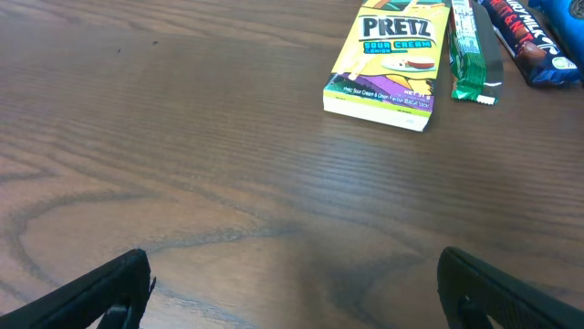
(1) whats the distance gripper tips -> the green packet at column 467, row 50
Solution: about 9.3 inches
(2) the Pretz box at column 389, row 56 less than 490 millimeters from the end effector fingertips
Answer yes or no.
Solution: yes
